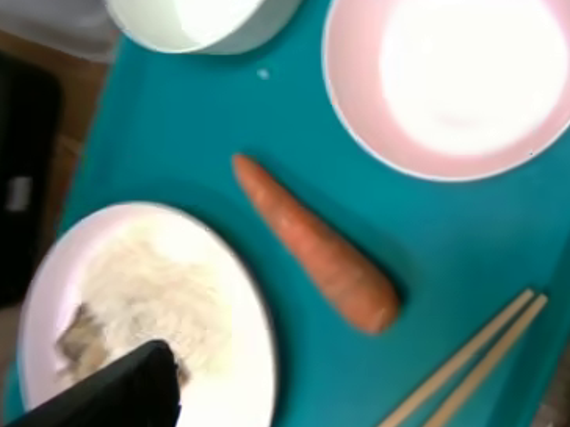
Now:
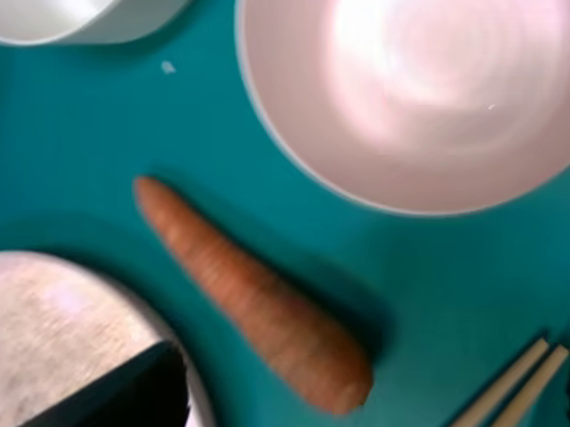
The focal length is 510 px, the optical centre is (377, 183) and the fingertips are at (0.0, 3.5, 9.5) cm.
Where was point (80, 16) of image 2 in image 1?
[211, 34]
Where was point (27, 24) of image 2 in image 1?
[173, 38]
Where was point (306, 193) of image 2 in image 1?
[355, 170]
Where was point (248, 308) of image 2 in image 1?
[310, 250]
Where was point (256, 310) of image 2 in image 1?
[315, 251]
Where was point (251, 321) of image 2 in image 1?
[311, 259]
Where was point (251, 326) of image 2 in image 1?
[311, 262]
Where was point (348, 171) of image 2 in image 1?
[388, 146]
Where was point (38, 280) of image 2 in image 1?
[155, 227]
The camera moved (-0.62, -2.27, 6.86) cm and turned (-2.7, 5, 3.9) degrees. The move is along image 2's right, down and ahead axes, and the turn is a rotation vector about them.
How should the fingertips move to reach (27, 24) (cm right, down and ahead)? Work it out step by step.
Same point in image 1: (173, 38)
Lens distortion: small
Corrected for the turn = (173, 38) rotated by (2.7, -5, -3.9) degrees = (105, 22)
Parallax in x = 105 - 27 = 78 px
Pixels from centre = 105 - 377 = -272 px
Depth = (focal length * move right - pixels from centre * move ahead) / parallax = (510 * (-0.62) - (-272) * 6.86) / 78 = (-316.2 - (-1865.92)) / 78 = 1549.72 / 78 = 19.9 cm
Right of the camera: about -13.9 cm
Down from the camera: about -6.3 cm
From the fingertips = (right, down, depth) - fingertips = (-13.9, -6.3, 19.9) - (0.0, 3.5, 9.5) = (-13.9, -9.8, 10.4) cm
Between the fingers? no
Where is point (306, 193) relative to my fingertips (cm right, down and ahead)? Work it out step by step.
Same point in image 1: (355, 170)
Lens distortion: small
Corrected for the turn = (355, 170) rotated by (2.7, -5, -3.9) degrees = (308, 149)
Parallax in y = 149 - 193 = -44 px
Pixels from centre = 149 - 183 = -34 px
Depth = (focal length * move down - pixels from centre * move ahead) / parallax = (510 * (-2.27) - (-34) * 6.86) / (-44) = (-1157.7 - (-233.24)) / (-44) = -924.46 / (-44) = 21.0 cm
Right of the camera = (x - centre x) * depth / focal length = (306 - 377) * 21.0 / 510 = -2.9 cm
Down from the camera = (y - centre y) * depth / focal length = (193 - 183) * 21.0 / 510 = 0.4 cm
From the fingertips = (right, down, depth) - fingertips = (-2.9, 0.4, 21.0) - (0.0, 3.5, 9.5) = (-2.9, -3.1, 11.5) cm
Between the fingers? no
